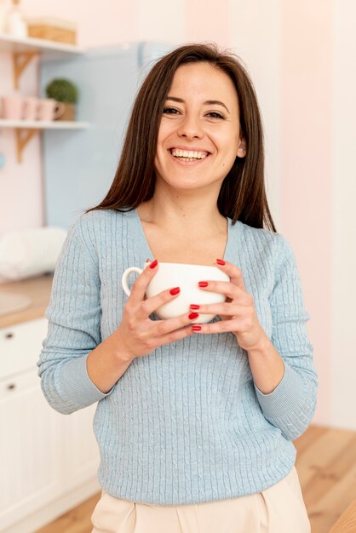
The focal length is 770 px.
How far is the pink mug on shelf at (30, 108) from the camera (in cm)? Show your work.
Opposite edges: (31, 97), (29, 120)
Real size ~ 9.2 cm
Apparent size = sqrt((31 - 29)**2 + (120 - 97)**2) = 23 px
Distance = focal length * real size / apparent size = 770 * 9.2 / 23 = 308.0 cm
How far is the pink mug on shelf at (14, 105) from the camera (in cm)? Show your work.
Opposite edges: (13, 94), (13, 120)
Real size ~ 9.8 cm
Apparent size = 120 - 94 = 26 px
Distance = focal length * real size / apparent size = 770 * 9.8 / 26 = 290.2 cm
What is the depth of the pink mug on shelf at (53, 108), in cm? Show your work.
Opposite edges: (37, 110), (65, 110)
Real size ~ 11.0 cm
Apparent size = 65 - 37 = 28 px
Distance = focal length * real size / apparent size = 770 * 11.0 / 28 = 302.5 cm
